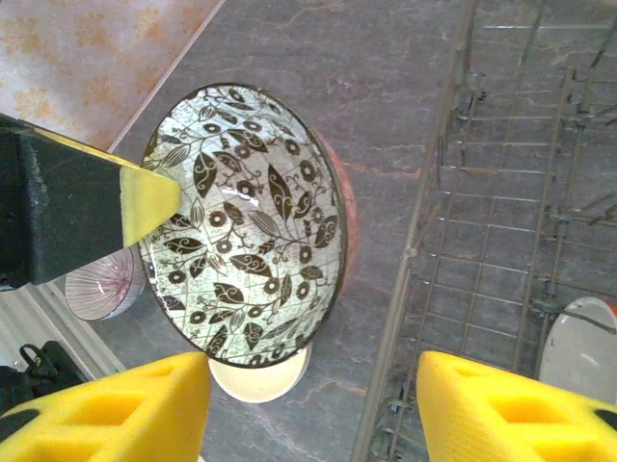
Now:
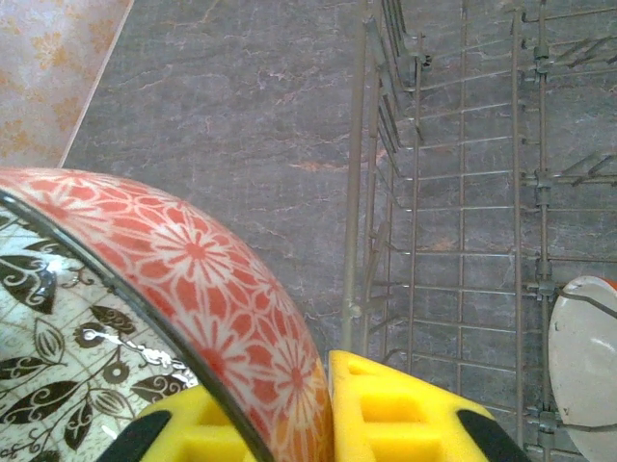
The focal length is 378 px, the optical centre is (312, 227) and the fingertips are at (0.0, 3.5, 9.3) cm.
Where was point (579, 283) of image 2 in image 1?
[580, 304]
